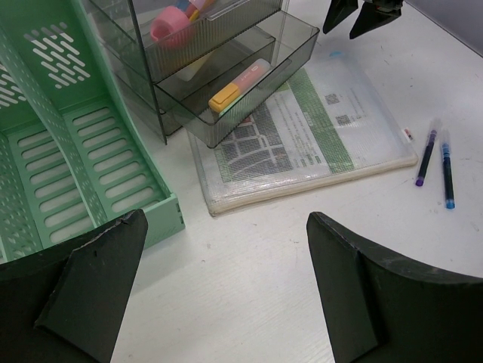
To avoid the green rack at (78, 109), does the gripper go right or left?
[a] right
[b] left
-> [a]
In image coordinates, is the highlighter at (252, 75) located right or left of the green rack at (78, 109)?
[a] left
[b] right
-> [b]
